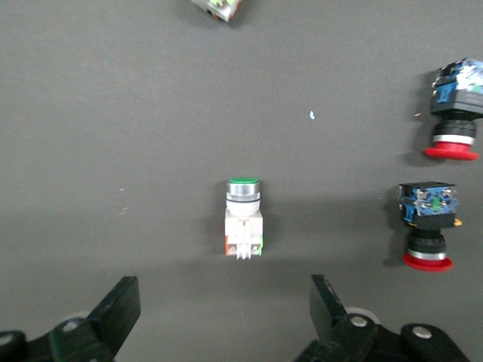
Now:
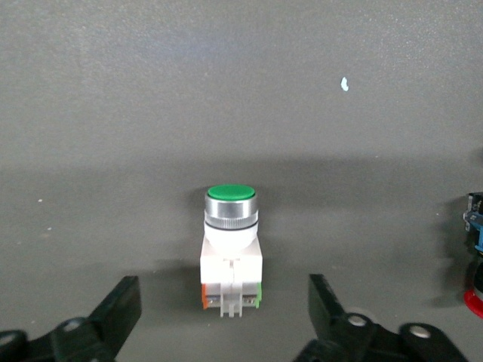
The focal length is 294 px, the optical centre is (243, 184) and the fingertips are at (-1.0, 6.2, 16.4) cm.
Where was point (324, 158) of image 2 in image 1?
[301, 161]
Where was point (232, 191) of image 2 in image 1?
[244, 179]
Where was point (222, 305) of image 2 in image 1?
[238, 252]
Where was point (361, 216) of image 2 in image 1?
[328, 200]
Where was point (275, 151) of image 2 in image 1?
[270, 156]
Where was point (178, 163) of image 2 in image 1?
[209, 164]
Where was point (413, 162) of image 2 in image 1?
[359, 164]
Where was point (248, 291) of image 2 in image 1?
[254, 241]
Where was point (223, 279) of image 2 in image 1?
[238, 233]
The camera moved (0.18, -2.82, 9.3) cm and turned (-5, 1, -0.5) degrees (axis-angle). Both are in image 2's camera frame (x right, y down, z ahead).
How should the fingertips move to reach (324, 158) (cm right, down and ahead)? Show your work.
In image 1: (301, 161)
Lens distortion: small
Without the rotation = (301, 161) rotated by (5, -1, 0.5) degrees = (297, 136)
Parallax in x = 297 − 324 = -27 px
Pixels from centre = 297 − 243 = 54 px
Depth = (focal length × move right − pixels from centre × move ahead) / parallax = (294 × 0.18 − 54 × 9.3) / (-27) = (52.92 − 502.2) / (-27) = -449.28 / (-27) = 16.6 cm
Right of the camera = (x − centre x) × depth / focal length = (324 − 243) × 16.6 / 294 = 4.6 cm
Down from the camera = (y − centre y) × depth / focal length = (158 − 184) × 16.6 / 294 = -1.5 cm
From the fingertips = (right, down, depth) − fingertips = (4.6, -1.5, 16.6) − (-1.0, 6.2, 16.4) = (5.6, -7.7, 0.2) cm
Would the fingertips close on that exact spot? no
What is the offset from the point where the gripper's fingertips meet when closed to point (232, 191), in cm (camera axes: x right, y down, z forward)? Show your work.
In image 1: (244, 179)
Lens distortion: small
Without the rotation = (244, 179) rotated by (5, -1, 0.5) degrees = (239, 153)
Parallax in y = 153 − 191 = -38 px
Pixels from centre = 153 − 184 = -31 px
Depth = (focal length × move down − pixels from centre × move ahead) / parallax = (294 × (-2.82) − (-31) × 9.3) / (-38) = (-829.08 − (-288.3)) / (-38) = -540.78 / (-38) = 14.2 cm
Right of the camera = (x − centre x) × depth / focal length = (232 − 243) × 14.2 / 294 = -0.5 cm
Down from the camera = (y − centre y) × depth / focal length = (191 − 184) × 14.2 / 294 = 0.3 cm
From the fingertips = (right, down, depth) − fingertips = (-0.5, 0.3, 14.2) − (-1.0, 6.2, 16.4) = (0.5, -5.9, -2.2) cm
Would the fingertips close on that exact spot? no
